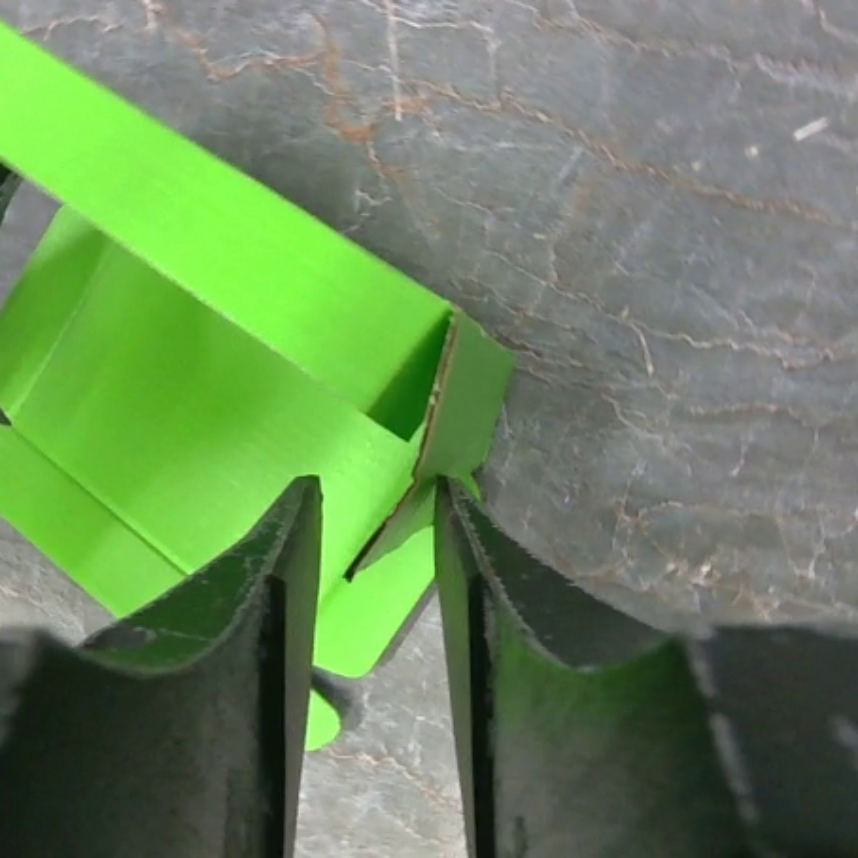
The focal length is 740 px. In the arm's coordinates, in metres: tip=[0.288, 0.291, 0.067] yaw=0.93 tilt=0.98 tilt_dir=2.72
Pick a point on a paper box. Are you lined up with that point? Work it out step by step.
Paper box: at (193, 348)
Spot straight below the gripper: (435, 483)
Error right in the image ≈ -0.073 m
Error up in the image ≈ 0.040 m
Image right, in the arm's axes = (cos(yaw), sin(yaw)) = (cos(0.93), sin(0.93)) = (0.598, 0.802)
Image up, in the arm's axes = (-sin(yaw), cos(yaw)) = (-0.802, 0.598)
Move = error right × image right + error up × image up = -0.073 × (0.598, 0.802) + 0.040 × (-0.802, 0.598) = (-0.076, -0.035) m
New position = tip + move = (0.288, 0.291) + (-0.076, -0.035) = (0.212, 0.256) m
Distance to move = √((-0.076)² + (-0.035)²) = 0.084 m
Lined up (within 0.02 m)? 0.084 ≥ 0.02, so no
